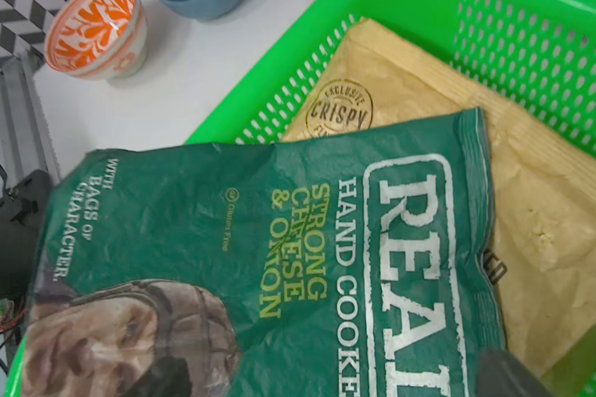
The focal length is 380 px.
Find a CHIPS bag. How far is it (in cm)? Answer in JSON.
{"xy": [285, 264], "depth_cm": 21.3}
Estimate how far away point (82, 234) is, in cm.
20.2
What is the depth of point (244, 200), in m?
0.231
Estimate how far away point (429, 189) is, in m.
0.207
